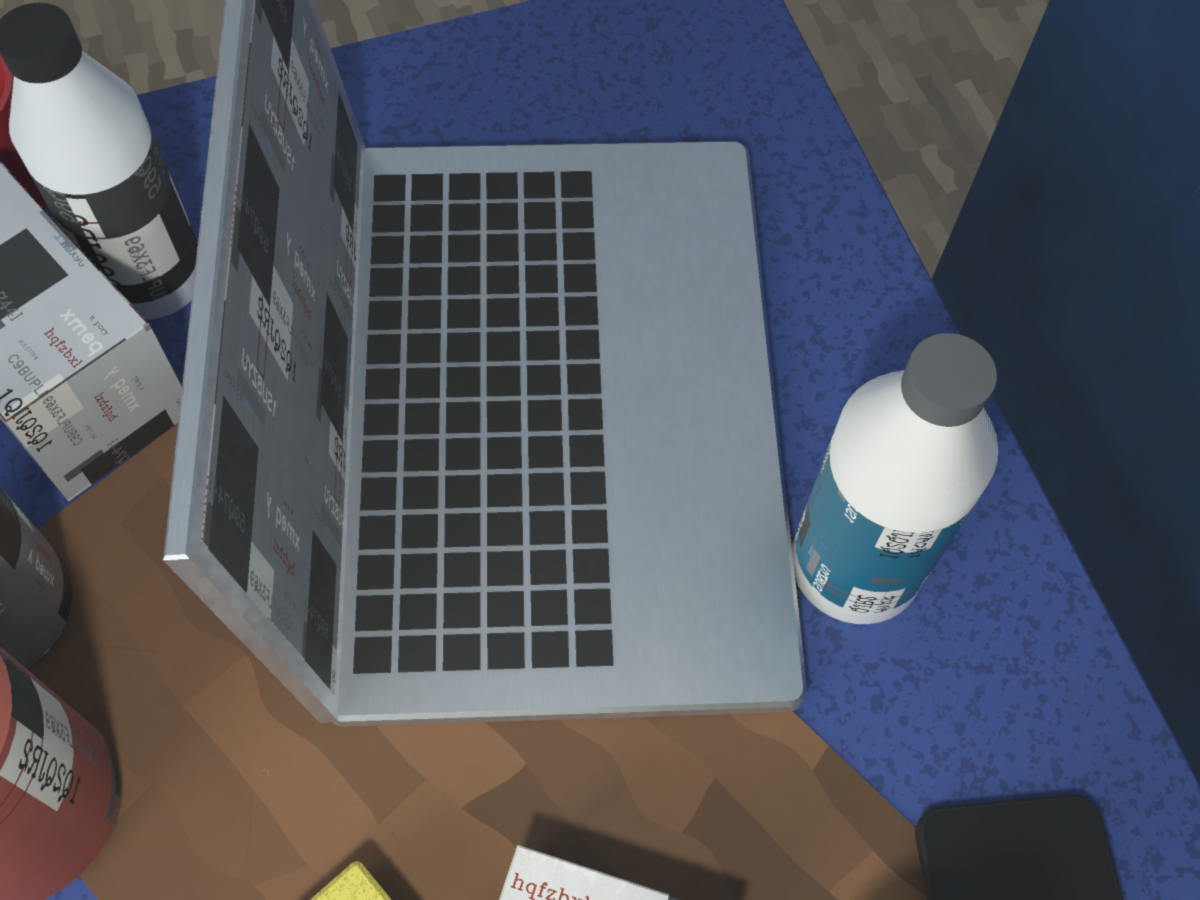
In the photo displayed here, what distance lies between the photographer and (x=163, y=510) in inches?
24.83

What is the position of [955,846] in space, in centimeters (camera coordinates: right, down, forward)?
(14.5, 16.2, 56.2)

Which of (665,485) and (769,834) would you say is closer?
(769,834)

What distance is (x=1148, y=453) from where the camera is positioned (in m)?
1.003

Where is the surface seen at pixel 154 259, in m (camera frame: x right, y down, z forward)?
(-0.208, -0.089, 0.641)

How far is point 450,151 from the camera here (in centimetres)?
71.1

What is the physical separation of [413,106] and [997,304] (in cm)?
60.9

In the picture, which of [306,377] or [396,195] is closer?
[306,377]

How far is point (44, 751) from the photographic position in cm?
48.6

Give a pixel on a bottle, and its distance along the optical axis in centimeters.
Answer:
(97, 161), 57.4 centimeters

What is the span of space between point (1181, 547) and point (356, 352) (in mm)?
647

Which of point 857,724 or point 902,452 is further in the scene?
point 857,724

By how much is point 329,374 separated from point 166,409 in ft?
0.297

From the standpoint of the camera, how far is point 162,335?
674 millimetres

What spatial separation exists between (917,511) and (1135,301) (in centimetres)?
54.1

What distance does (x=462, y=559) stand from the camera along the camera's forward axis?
0.609 m

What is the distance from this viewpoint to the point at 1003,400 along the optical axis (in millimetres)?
1202

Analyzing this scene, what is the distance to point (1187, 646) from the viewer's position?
3.371 feet
